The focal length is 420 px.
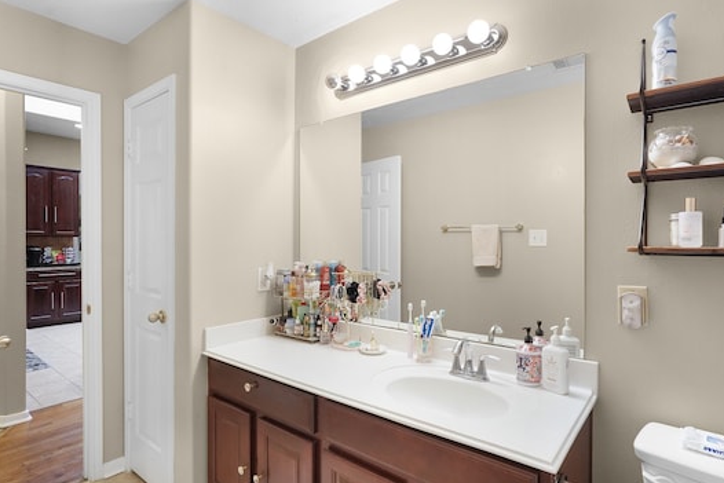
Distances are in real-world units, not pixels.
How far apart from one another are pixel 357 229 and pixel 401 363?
709 mm

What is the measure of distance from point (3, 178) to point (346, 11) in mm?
2432

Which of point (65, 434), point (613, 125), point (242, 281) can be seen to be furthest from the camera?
point (65, 434)

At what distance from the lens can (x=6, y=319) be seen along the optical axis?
2789 millimetres

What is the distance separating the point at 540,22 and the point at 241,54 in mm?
1382

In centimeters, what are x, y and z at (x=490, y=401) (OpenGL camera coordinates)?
(45, -55, -145)

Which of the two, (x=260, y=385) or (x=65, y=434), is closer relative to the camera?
(x=260, y=385)

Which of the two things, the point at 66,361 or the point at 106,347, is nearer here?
the point at 106,347

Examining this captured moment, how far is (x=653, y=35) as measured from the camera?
4.31 feet

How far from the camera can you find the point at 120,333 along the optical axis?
93.0 inches

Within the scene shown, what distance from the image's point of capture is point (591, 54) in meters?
1.43

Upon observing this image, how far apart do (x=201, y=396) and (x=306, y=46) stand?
187 centimetres

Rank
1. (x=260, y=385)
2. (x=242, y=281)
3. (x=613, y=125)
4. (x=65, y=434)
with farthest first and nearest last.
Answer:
(x=65, y=434) → (x=242, y=281) → (x=260, y=385) → (x=613, y=125)

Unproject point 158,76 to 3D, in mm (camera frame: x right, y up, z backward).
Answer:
(-996, 810, -2123)

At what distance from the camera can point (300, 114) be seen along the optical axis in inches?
93.1

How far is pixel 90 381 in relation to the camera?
7.52 ft

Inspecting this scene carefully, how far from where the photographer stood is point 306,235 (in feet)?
7.69

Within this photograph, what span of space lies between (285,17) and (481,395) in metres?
1.90

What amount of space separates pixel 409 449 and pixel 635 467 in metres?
0.74

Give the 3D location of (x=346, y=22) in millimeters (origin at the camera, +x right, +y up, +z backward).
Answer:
(-77, 1083, -2128)

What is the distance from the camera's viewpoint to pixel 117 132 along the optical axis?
235 centimetres

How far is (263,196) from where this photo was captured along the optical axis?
7.31 ft
